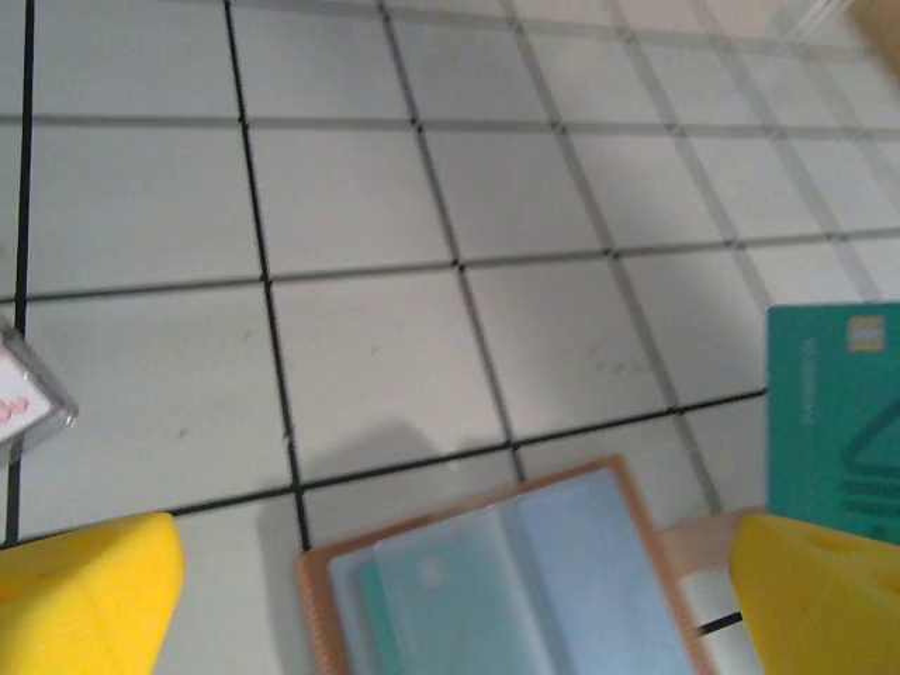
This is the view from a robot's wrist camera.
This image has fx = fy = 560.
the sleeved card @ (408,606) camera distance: 21.6cm
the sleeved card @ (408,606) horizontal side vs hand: left
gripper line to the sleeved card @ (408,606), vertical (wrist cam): down 11.7cm
